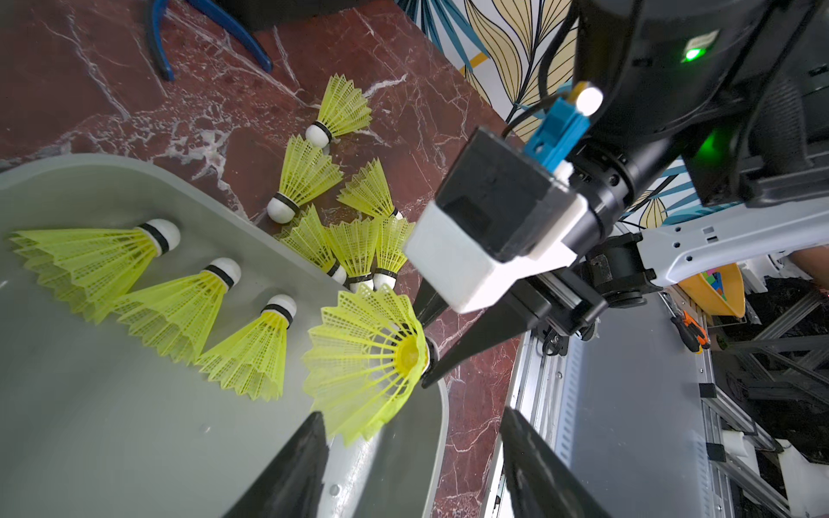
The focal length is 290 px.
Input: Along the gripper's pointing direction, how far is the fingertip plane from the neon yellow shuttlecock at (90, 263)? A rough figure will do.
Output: 10 cm
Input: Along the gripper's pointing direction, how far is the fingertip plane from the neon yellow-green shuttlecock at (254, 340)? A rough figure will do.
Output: 11 cm
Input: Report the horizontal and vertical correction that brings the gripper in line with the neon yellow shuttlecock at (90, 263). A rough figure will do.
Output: Left by 21 cm, up by 0 cm
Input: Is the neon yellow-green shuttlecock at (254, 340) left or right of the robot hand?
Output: Left
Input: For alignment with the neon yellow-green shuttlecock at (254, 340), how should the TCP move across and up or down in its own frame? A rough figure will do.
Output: Left by 12 cm, down by 7 cm
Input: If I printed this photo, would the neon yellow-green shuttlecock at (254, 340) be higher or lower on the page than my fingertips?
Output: Higher
